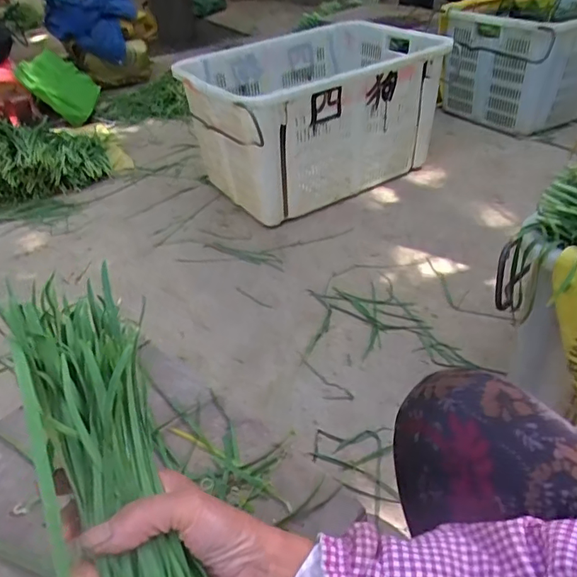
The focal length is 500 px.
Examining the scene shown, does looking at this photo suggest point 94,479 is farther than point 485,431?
No

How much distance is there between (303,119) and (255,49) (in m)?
0.337

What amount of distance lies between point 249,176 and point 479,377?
0.955 m

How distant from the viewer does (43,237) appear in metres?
1.383

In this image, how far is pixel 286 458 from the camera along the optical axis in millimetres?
577

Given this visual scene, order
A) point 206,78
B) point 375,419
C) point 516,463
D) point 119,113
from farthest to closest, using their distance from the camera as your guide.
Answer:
1. point 119,113
2. point 206,78
3. point 375,419
4. point 516,463

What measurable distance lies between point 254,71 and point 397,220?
1.794ft

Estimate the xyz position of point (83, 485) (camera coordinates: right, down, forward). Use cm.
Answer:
(-12.5, 12.0, 30.6)

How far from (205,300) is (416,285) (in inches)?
19.34

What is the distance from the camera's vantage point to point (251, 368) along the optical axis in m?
0.999

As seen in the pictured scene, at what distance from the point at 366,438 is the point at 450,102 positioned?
1216 millimetres

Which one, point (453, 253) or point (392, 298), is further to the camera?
point (453, 253)

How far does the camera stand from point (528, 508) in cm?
33.8

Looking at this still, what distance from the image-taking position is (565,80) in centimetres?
180.4

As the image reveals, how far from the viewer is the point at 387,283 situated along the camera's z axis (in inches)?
46.27

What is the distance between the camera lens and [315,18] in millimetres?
1842

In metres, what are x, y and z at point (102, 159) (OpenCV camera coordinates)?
(-0.589, -0.408, 1.590)

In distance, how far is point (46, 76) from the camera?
176.0 centimetres

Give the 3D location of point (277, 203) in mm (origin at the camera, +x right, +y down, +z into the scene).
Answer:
(-28, -215, 1262)

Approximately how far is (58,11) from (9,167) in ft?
2.452

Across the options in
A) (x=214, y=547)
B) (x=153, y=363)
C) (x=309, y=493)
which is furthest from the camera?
(x=153, y=363)

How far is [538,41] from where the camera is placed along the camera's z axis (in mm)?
1415

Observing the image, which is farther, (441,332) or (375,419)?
(441,332)
